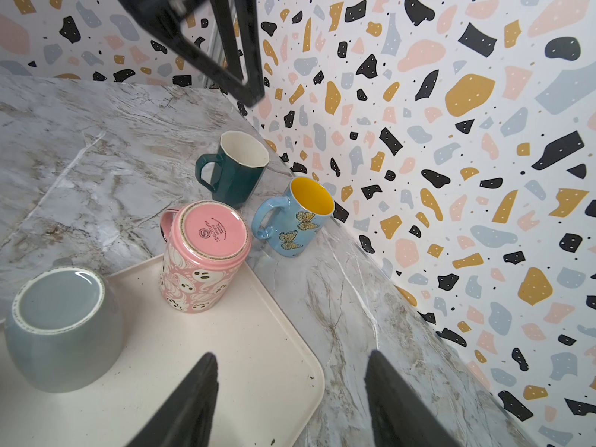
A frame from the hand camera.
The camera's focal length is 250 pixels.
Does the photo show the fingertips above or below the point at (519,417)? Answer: In the photo, the fingertips are above the point at (519,417).
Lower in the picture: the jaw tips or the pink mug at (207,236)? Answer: The jaw tips are lower in the picture.
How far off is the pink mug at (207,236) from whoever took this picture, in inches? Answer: Around 10.5 inches.
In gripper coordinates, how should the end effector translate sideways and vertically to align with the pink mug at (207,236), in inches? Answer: In the tool frame, pointing the fingers straight at the pink mug at (207,236) calls for a shift of 3.4 inches left and 1.8 inches down.
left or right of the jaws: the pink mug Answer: left
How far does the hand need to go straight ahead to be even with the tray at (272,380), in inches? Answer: About 5.5 inches, forward only.
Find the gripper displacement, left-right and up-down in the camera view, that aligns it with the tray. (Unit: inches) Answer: 0.9 inches left and 8.9 inches down in the gripper frame.
